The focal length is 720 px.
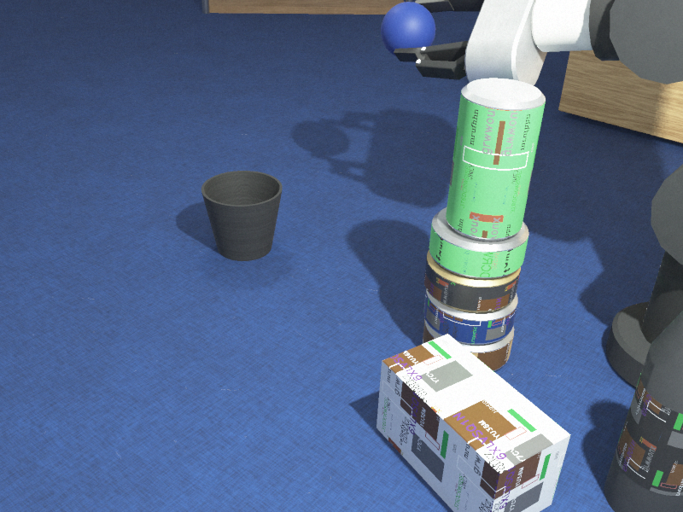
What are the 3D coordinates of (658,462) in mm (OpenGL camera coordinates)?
(220, -144, -497)

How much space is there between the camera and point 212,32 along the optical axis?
1673 mm

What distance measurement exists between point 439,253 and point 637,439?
0.713 ft

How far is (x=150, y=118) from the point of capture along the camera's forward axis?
120.1 cm

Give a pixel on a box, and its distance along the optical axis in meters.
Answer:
(469, 430), 0.507 meters

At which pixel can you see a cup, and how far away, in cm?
[242, 222], 79.1 cm

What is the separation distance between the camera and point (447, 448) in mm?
522

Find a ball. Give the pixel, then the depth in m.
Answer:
(407, 27), 0.717 m

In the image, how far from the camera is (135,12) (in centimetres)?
181.6

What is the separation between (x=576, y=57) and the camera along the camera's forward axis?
1.203 meters

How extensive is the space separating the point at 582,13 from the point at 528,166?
0.146m

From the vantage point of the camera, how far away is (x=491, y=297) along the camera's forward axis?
625 mm

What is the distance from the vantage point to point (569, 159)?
3.646 feet

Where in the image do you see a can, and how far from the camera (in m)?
(493, 157), 0.563 m

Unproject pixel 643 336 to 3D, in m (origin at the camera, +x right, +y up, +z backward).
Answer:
(0.283, -0.076, -0.673)

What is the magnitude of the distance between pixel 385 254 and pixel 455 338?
221mm

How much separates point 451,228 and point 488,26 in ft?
0.613

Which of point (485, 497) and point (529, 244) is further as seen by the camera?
point (529, 244)

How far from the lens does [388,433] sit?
1.949 feet

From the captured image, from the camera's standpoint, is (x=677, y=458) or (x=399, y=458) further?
(x=399, y=458)

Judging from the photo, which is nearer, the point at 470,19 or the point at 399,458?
the point at 399,458
